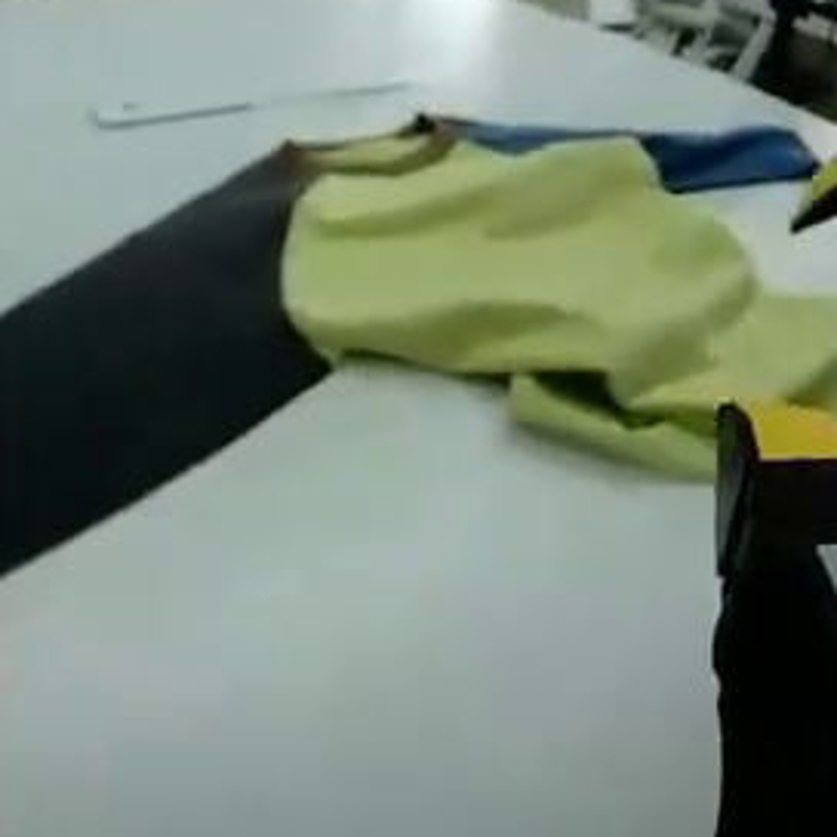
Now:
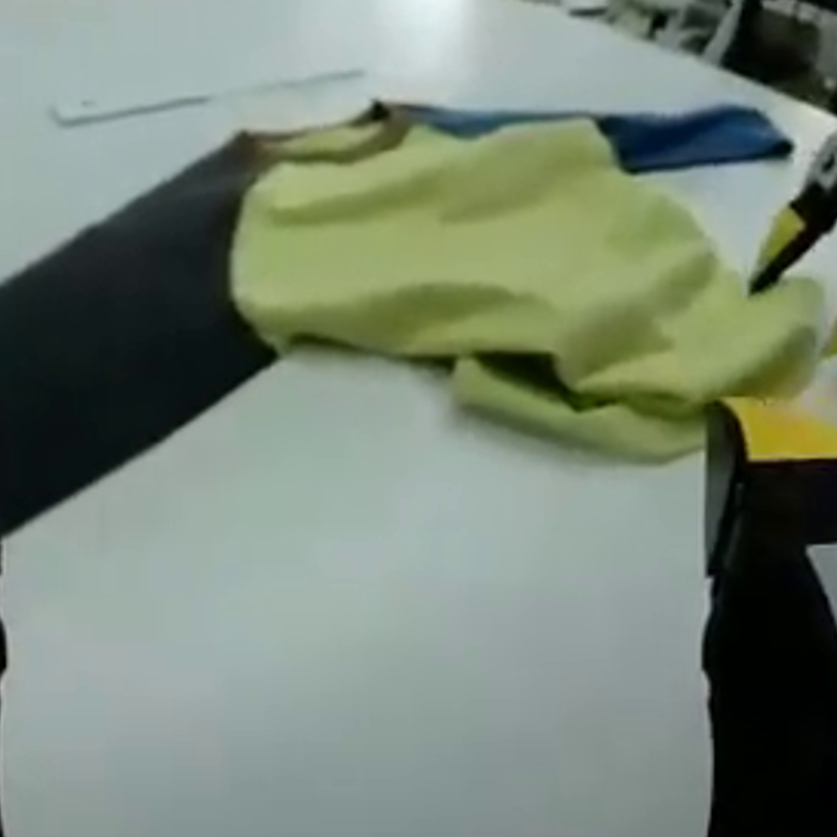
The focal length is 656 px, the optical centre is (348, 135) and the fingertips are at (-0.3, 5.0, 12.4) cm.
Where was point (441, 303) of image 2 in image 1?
[495, 319]
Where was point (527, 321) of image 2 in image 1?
[580, 339]
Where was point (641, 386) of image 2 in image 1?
[690, 405]
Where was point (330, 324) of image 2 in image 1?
[384, 339]
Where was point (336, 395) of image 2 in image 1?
[390, 409]
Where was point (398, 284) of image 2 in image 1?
[451, 300]
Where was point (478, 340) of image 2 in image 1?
[534, 357]
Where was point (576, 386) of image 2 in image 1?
[628, 405]
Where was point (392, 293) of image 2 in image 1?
[445, 309]
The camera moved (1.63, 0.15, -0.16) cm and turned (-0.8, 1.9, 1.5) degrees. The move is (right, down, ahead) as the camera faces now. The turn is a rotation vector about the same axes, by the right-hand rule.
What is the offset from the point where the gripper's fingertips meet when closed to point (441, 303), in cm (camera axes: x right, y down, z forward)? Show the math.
Match in image 1: (495, 319)
Lens distortion: too large to triangulate
Estimated depth ~ 27.5 cm
Right of the camera ~ 4.0 cm
Down from the camera ~ 7.2 cm
Offset = (right, down, depth) - fingertips = (4.0, 7.2, 27.5) - (-0.3, 5.0, 12.4) = (4.3, 2.2, 15.1) cm
Would closing now pinch that exact spot? no
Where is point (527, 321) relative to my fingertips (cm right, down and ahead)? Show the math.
Match in image 1: (580, 339)
Lens distortion: too large to triangulate
Estimated depth ~ 25.9 cm
Right of the camera ~ 7.5 cm
Down from the camera ~ 7.8 cm
Offset = (right, down, depth) - fingertips = (7.5, 7.8, 25.9) - (-0.3, 5.0, 12.4) = (7.8, 2.8, 13.5) cm
Would closing now pinch that exact spot? no
